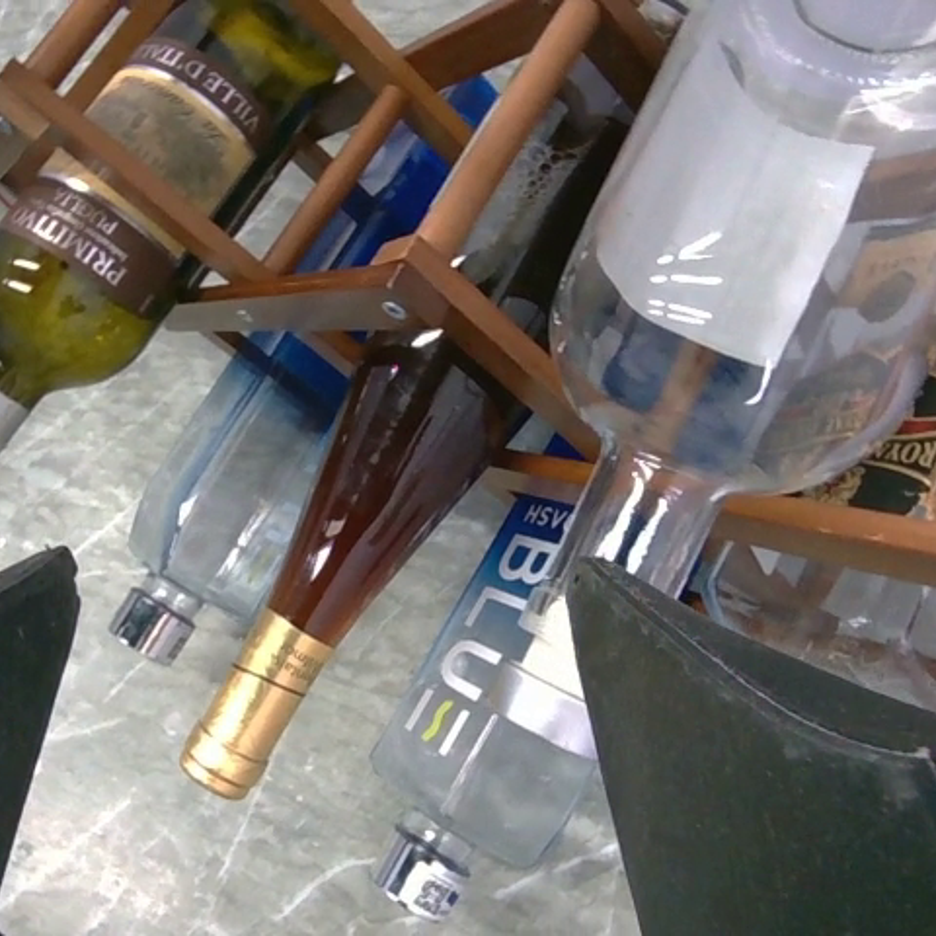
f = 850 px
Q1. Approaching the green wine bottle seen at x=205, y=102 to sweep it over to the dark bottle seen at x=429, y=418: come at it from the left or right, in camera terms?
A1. left

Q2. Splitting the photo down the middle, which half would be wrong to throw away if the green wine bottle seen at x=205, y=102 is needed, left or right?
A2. left

